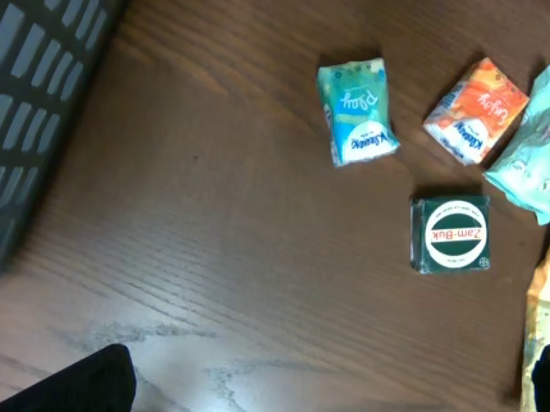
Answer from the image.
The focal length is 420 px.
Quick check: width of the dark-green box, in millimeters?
65

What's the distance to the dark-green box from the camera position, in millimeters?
340

